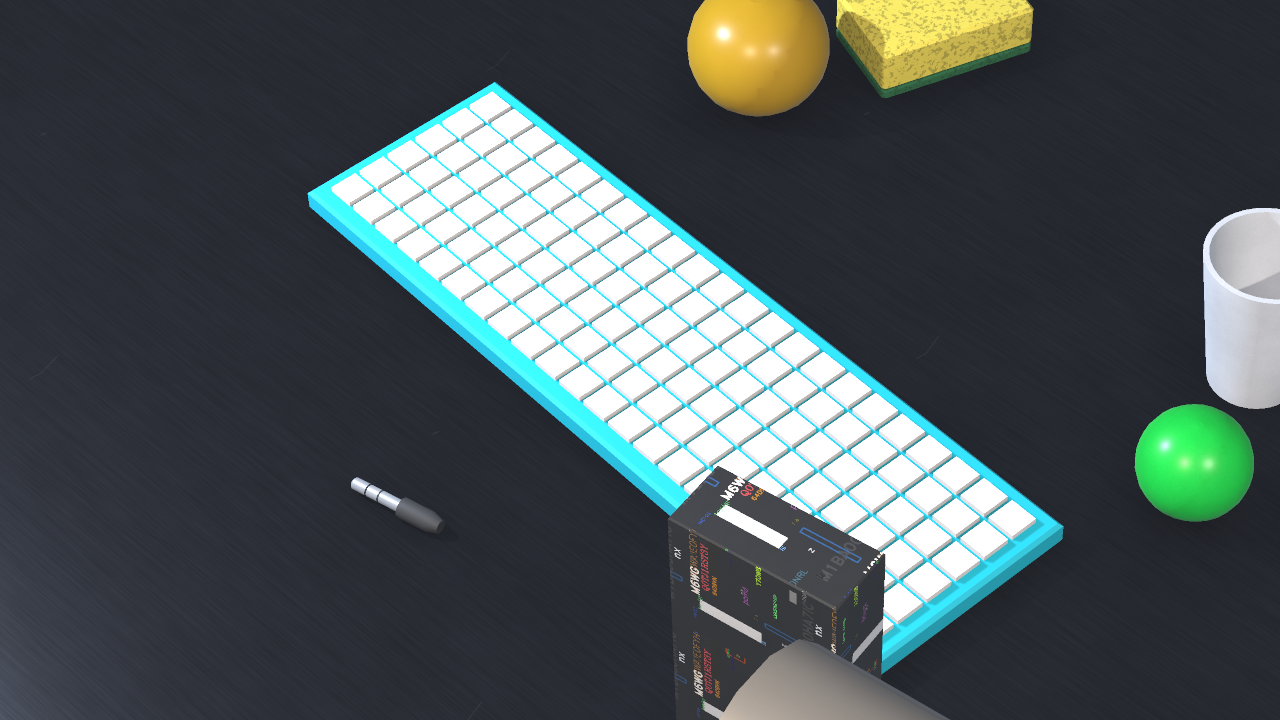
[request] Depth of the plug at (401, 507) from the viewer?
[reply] ~1.55 metres
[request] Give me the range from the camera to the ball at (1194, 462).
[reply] ~1.50 metres
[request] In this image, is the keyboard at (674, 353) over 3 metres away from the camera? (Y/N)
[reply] N
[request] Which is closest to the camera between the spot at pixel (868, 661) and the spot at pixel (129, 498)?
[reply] the spot at pixel (868, 661)
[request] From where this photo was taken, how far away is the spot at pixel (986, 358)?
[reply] ~1.61 metres
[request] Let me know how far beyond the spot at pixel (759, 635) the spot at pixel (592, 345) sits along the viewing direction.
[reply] ~0.29 metres
